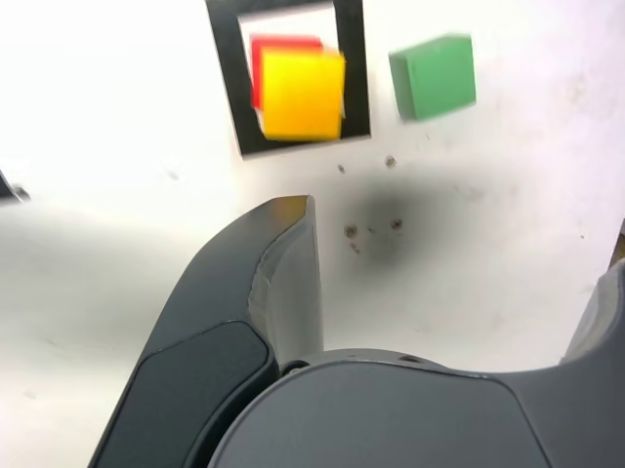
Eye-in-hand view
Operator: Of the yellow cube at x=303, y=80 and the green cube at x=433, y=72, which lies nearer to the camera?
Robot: yellow cube
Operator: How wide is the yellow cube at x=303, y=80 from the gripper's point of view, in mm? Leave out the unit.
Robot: 39
